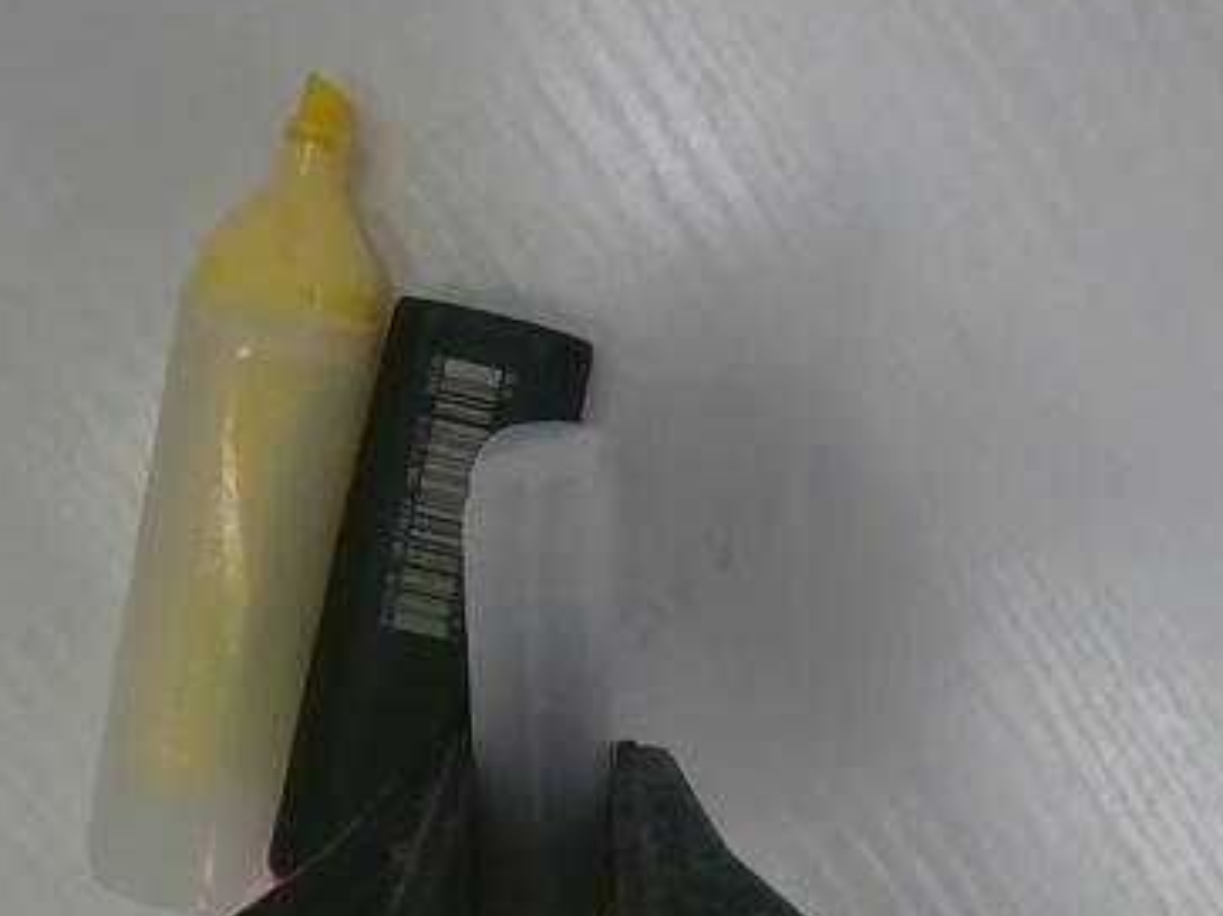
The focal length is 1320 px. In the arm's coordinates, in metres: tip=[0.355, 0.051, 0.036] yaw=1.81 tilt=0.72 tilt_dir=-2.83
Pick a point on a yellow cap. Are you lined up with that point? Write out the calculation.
Yellow cap: pixel (328, 116)
Where the gripper would land if lowered vertically: (550, 768)
Offset right in the image ≈ -0.025 m
Offset up in the image ≈ 0.073 m
Image right, in the arm's axes = (cos(yaw), sin(yaw)) = (cos(1.81), sin(1.81)) = (-0.237, 0.972)
Image up, in the arm's axes = (-sin(yaw), cos(yaw)) = (-0.972, -0.237)
Move = offset right × image right + offset up × image up = -0.025 × (-0.237, 0.972) + 0.073 × (-0.972, -0.237) = (-0.065, -0.042) m
Target = tip + move = (0.355, 0.051) + (-0.065, -0.042) = (0.290, 0.009) m
Length of the move = √((-0.065)² + (-0.042)²) = 0.077 m
Lined up (within 0.02 m)? 0.077 ≥ 0.02, so no
